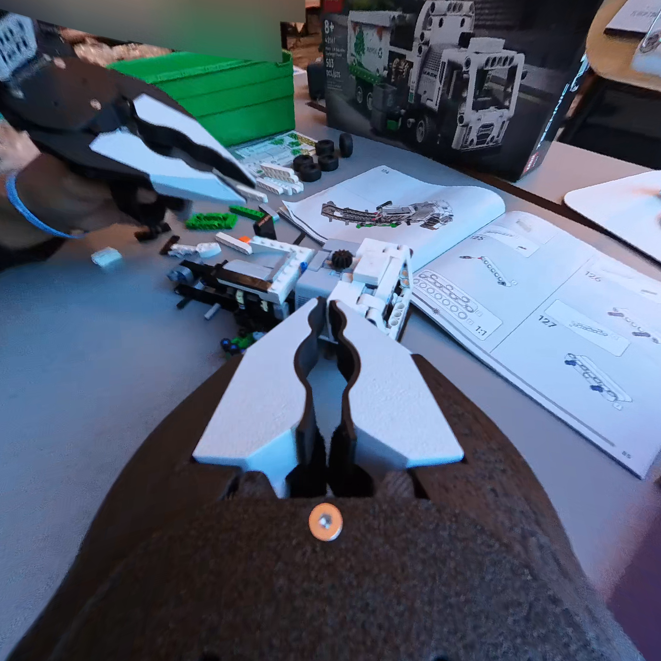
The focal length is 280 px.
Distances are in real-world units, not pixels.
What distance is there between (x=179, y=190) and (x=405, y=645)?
0.25 meters

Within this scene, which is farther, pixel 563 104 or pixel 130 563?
pixel 563 104

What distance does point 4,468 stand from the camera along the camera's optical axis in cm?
17.5

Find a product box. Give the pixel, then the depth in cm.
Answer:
(447, 82), 34.3 cm

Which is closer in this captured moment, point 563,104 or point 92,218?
point 92,218

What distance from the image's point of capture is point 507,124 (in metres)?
0.33

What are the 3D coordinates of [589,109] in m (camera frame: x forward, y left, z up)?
(0.944, -0.883, 0.752)

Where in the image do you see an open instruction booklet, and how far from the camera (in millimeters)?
(501, 286), 236 millimeters

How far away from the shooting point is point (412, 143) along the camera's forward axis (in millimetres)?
419

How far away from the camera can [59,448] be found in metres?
0.18

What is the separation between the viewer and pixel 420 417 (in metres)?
0.07

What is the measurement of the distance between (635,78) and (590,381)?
24.6 centimetres

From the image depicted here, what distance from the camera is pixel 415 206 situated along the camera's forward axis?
0.31m

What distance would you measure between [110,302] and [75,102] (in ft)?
0.50

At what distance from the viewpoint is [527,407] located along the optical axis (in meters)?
0.18

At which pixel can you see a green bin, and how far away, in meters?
(229,96), 0.434 meters

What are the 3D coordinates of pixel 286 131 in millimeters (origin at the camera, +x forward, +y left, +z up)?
(516, 82, 370)

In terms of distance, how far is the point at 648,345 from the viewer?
0.20m

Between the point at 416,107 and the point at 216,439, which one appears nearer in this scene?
the point at 216,439

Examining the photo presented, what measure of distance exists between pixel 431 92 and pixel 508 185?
6.23 inches
